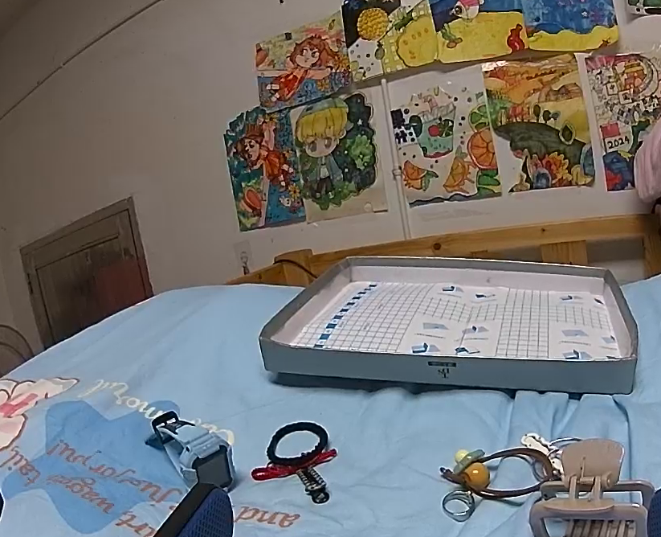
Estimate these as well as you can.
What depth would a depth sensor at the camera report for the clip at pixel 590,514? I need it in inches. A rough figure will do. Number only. 7
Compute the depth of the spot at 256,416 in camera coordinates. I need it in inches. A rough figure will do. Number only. 17
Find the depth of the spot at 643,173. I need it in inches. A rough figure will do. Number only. 38
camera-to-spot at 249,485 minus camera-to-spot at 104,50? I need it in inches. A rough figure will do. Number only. -54
